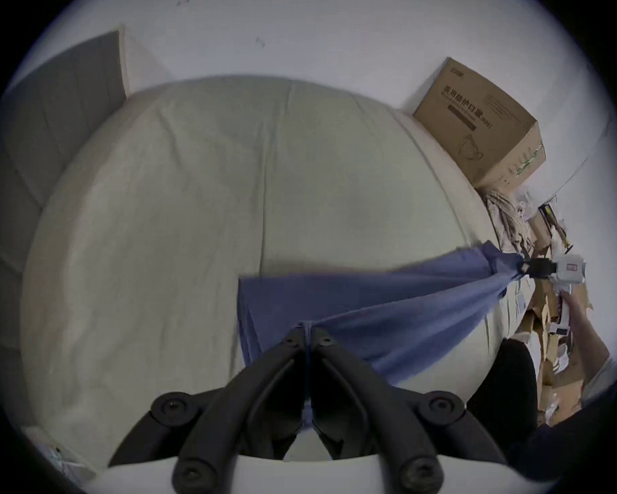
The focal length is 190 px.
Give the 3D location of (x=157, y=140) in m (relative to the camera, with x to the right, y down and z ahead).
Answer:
(-0.313, -0.225, 0.274)

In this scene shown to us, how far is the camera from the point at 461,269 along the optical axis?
31.5cm

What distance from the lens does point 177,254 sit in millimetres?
195

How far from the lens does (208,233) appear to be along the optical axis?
0.219m

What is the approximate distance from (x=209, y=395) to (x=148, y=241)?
228mm

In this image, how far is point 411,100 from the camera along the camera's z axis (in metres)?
0.792

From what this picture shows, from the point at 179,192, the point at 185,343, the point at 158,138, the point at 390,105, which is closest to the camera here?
the point at 185,343

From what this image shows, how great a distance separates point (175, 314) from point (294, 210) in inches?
8.06

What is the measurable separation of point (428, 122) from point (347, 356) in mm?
1241

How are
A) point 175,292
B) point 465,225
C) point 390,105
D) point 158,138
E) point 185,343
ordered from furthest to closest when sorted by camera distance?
point 390,105
point 465,225
point 158,138
point 175,292
point 185,343

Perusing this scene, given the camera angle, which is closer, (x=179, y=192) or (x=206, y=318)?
(x=206, y=318)

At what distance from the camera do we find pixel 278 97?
18.38 inches

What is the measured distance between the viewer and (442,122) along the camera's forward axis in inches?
28.02

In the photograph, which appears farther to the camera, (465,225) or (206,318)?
(465,225)

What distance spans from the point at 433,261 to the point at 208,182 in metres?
0.407

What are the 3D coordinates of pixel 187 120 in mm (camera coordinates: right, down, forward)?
(-281, -298, 323)

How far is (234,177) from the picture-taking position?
272 mm

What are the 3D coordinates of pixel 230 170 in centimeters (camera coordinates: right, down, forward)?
(-12.6, -12.4, 27.6)

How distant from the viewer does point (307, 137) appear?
0.376m

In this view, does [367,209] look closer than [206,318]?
No

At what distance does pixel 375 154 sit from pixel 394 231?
0.755 feet

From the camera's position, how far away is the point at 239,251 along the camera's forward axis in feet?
0.721

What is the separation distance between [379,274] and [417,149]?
1.847ft
